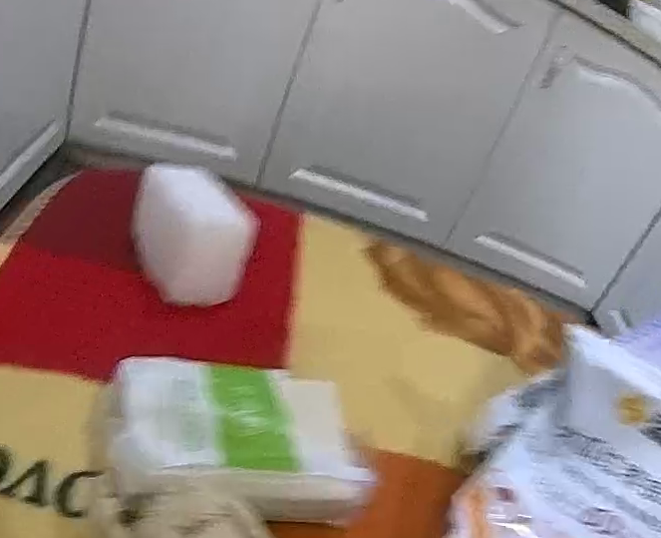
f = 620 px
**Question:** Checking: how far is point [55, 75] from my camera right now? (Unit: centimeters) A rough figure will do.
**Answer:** ~109 cm

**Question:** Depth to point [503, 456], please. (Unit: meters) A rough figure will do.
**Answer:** ~0.19 m

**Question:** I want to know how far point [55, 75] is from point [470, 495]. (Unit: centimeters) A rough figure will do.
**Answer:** ~117 cm

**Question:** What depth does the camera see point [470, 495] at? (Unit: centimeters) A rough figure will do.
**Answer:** ~18 cm

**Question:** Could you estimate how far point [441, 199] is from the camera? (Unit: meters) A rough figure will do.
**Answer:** ~1.40 m

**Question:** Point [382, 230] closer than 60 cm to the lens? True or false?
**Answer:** False

